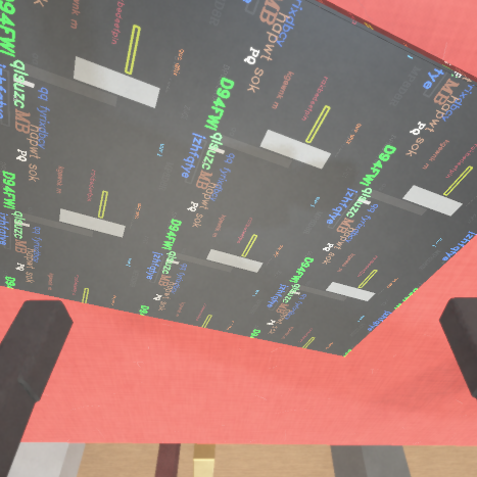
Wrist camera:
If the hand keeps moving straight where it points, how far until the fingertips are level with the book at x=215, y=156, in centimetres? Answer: approximately 7cm
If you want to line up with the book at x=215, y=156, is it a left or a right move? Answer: left
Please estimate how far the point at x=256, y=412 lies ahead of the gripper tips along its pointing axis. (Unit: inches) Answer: approximately 3in
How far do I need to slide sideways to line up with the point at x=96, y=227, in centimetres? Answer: left 7cm
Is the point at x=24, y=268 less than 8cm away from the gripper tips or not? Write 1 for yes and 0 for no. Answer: 0
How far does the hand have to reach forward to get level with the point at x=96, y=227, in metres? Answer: approximately 0.07m
